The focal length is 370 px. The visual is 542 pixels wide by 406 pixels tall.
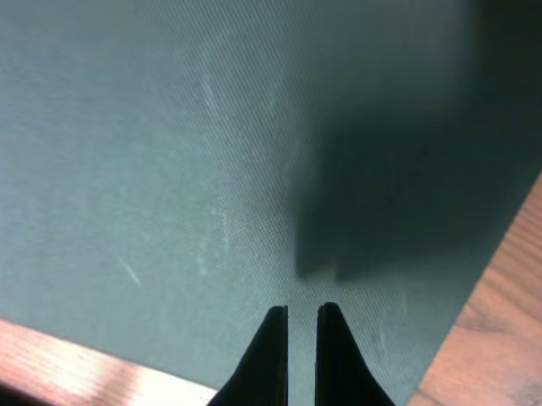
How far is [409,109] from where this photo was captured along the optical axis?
0.511 feet

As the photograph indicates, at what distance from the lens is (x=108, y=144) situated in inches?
6.90

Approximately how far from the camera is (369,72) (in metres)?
0.15

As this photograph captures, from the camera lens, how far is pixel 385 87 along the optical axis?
0.15 metres

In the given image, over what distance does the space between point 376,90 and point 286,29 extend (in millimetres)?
46

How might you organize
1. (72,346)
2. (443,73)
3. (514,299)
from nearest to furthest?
1. (443,73)
2. (514,299)
3. (72,346)

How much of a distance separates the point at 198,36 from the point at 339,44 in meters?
0.06

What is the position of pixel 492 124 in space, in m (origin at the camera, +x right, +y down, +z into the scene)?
(0.098, -0.035, 0.156)

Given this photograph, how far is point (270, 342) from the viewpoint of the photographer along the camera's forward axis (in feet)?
0.24

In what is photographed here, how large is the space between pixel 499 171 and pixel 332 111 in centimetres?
8.3

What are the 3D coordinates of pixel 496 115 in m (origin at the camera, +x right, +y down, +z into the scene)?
(0.099, -0.038, 0.155)

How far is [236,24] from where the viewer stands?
0.15 m

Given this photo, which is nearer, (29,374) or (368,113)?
(368,113)

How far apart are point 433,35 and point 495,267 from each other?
0.403 feet

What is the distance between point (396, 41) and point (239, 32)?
6.5cm

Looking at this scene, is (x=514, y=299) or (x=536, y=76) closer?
(x=536, y=76)

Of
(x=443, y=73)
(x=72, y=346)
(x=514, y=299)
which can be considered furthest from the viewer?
(x=72, y=346)

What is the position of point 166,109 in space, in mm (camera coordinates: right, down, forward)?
(-47, -42, 167)

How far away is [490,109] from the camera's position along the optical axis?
6.07 inches

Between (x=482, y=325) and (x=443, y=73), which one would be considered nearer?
(x=443, y=73)

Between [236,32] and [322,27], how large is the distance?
0.04m

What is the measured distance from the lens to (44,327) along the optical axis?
22.2 centimetres

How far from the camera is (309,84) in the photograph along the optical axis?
6.15 inches
